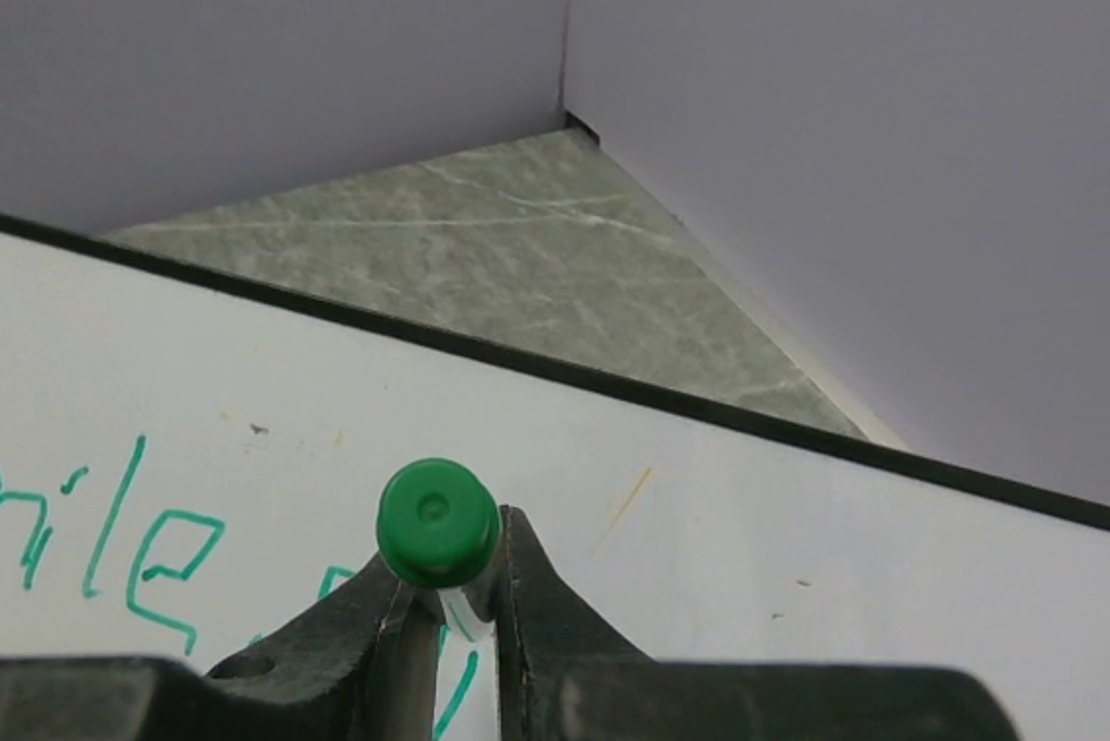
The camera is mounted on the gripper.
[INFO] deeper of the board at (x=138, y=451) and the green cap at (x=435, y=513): board
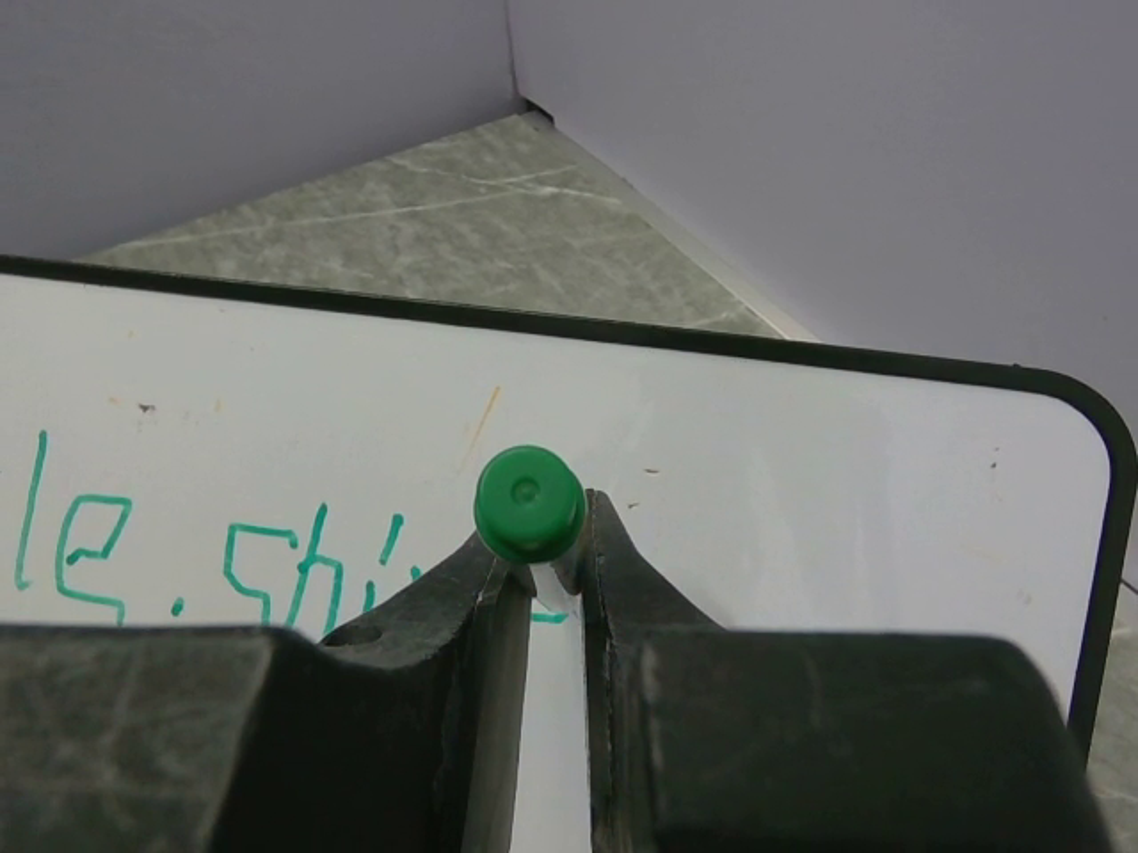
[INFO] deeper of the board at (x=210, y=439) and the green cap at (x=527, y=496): board
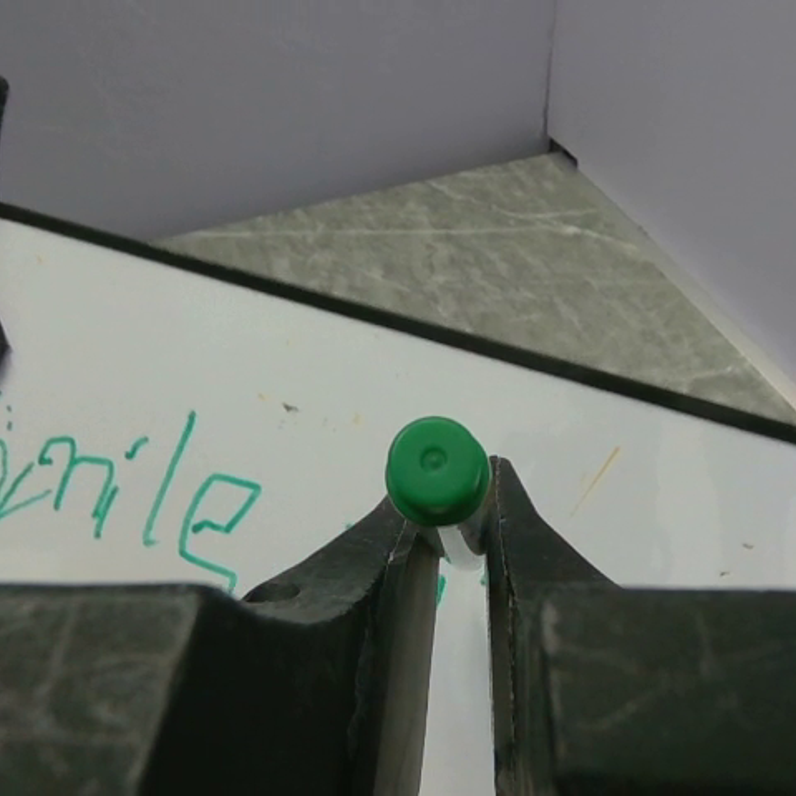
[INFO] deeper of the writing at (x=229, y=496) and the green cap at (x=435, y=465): writing
